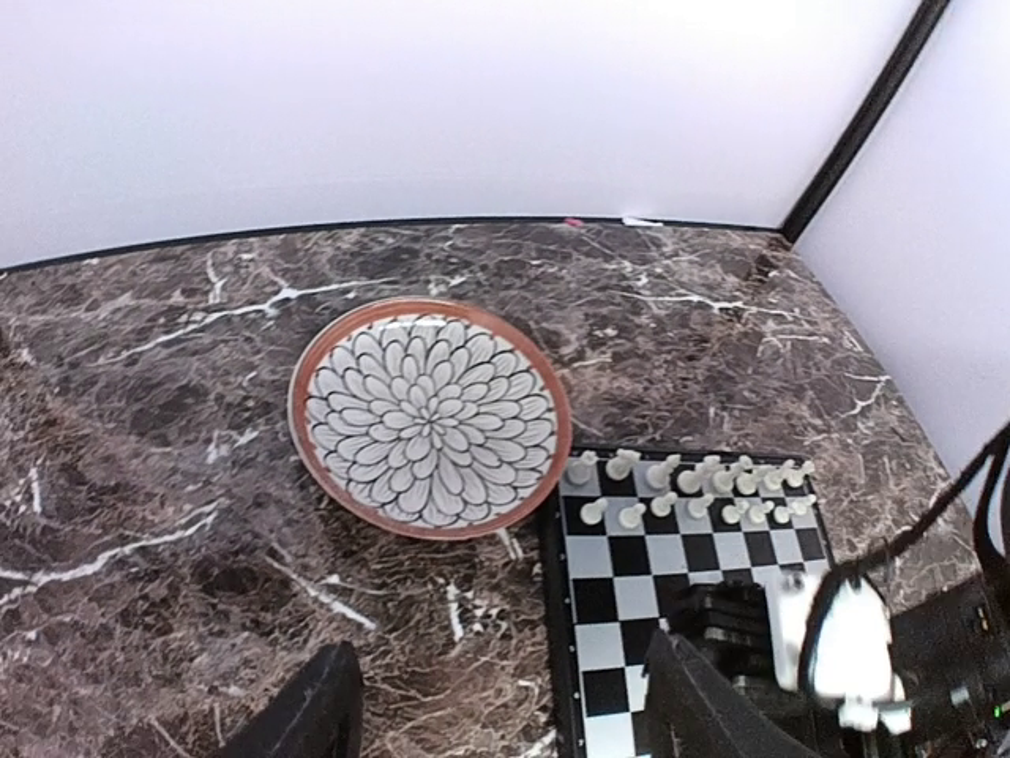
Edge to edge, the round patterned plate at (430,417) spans 202 mm.
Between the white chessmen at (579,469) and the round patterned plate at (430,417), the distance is 119 mm.
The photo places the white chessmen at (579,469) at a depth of 394 mm.
